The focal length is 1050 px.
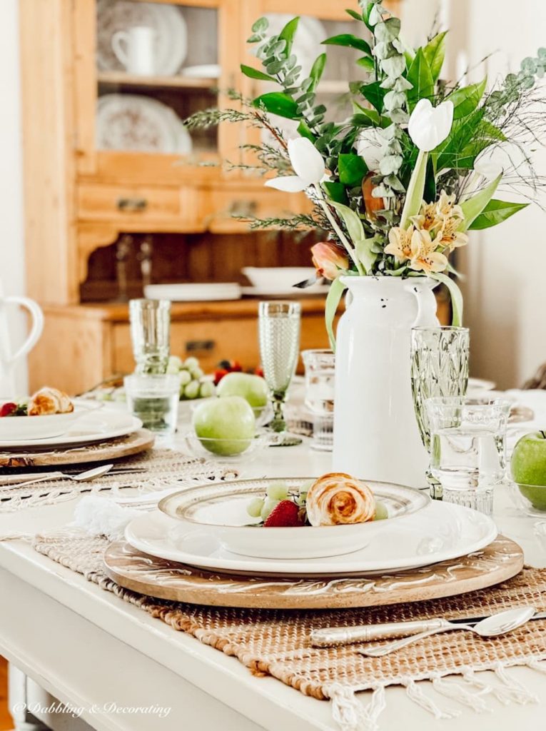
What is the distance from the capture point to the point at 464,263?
3.95 m

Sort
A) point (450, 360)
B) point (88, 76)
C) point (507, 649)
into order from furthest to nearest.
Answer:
1. point (88, 76)
2. point (450, 360)
3. point (507, 649)

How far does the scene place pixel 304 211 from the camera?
353 centimetres

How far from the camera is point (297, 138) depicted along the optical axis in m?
1.10

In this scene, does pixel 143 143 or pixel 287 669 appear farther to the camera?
pixel 143 143

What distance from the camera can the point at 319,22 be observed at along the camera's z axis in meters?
3.52

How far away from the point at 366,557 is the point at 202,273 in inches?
117

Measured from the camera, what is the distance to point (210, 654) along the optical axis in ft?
2.15

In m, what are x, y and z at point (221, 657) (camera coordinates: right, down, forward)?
(-0.03, 0.18, 0.65)

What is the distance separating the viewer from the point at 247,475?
127 centimetres

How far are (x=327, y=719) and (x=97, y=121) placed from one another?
283cm

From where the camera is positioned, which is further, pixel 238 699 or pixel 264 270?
pixel 264 270

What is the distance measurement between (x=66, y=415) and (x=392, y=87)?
1.88 ft

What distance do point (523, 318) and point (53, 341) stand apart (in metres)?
1.61

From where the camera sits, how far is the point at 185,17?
3.29m

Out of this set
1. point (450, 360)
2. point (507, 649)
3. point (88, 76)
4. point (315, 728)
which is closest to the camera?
point (315, 728)

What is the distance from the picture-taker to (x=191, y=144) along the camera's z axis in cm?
334

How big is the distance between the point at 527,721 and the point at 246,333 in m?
2.73

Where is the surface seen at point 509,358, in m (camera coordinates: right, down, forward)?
(0.83, -0.02, 3.71)

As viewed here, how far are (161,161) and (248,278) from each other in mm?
582

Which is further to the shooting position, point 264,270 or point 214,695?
point 264,270

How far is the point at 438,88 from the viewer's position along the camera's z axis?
1.17 metres

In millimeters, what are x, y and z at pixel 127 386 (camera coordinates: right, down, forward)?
(-220, 32, 1591)
